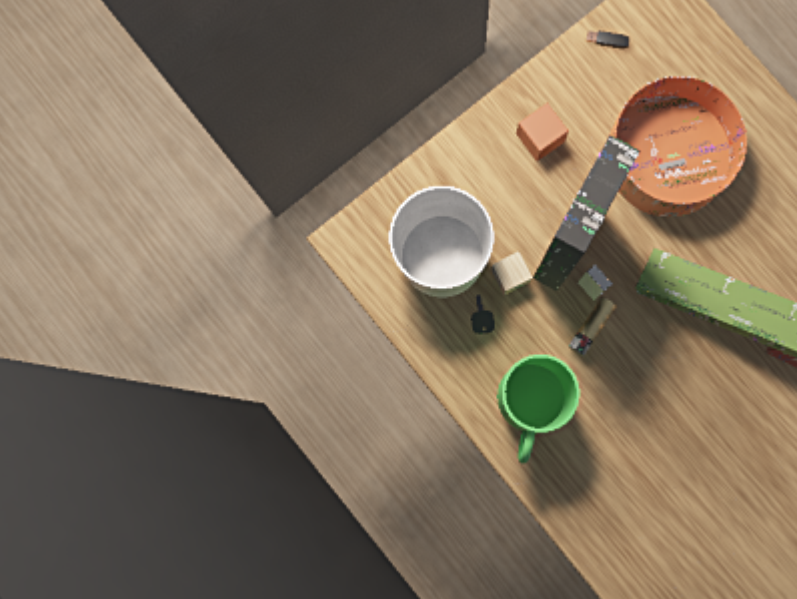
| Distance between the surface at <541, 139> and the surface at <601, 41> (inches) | 6.2 inches |
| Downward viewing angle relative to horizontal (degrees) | 81 degrees |
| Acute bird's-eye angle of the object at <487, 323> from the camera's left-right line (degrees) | 82 degrees |
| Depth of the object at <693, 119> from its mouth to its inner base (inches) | 2.3 inches |
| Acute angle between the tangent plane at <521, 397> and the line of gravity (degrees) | 90 degrees |
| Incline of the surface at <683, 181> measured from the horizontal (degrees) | 0 degrees |
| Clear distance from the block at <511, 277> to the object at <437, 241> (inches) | 0.3 inches |
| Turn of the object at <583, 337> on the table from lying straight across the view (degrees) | 55 degrees |
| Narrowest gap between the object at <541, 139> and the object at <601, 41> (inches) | 4.1 inches |
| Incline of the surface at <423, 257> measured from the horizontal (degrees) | 0 degrees |
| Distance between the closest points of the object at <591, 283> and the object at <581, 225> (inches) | 0.7 inches |
